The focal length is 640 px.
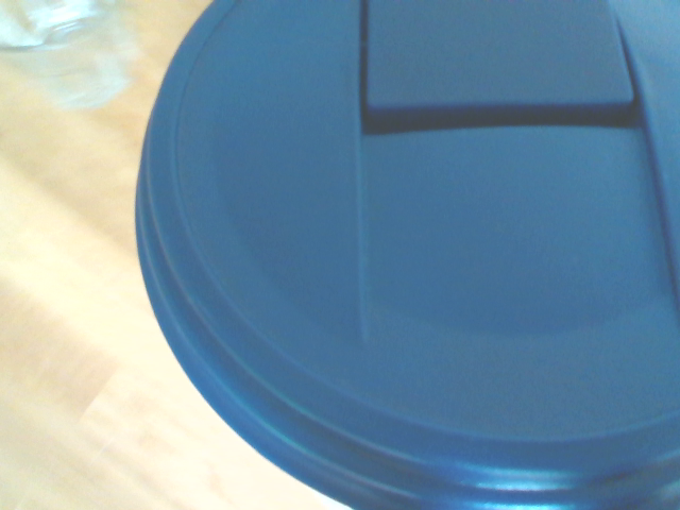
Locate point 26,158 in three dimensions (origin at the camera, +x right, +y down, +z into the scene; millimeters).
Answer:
(-204, -58, 420)

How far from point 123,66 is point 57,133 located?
62 mm

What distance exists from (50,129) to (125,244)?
89 mm

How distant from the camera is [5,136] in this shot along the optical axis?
1.373ft

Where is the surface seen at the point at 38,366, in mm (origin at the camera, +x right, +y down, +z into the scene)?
(-195, 76, 420)

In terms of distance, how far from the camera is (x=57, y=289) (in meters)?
0.422

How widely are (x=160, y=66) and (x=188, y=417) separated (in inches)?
9.31

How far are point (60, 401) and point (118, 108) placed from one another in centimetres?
19.5

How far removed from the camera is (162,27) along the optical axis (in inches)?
17.20

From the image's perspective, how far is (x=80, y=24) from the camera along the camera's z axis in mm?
427

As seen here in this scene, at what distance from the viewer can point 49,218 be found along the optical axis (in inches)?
16.62

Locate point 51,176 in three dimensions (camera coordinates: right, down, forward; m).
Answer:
(-0.188, -0.047, 0.423)

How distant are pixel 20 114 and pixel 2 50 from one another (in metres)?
0.042

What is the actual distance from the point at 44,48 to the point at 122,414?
245mm

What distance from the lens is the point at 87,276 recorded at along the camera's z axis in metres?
0.425

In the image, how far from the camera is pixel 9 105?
1.374 feet

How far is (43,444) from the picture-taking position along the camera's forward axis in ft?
1.375

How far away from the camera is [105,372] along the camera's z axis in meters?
0.426
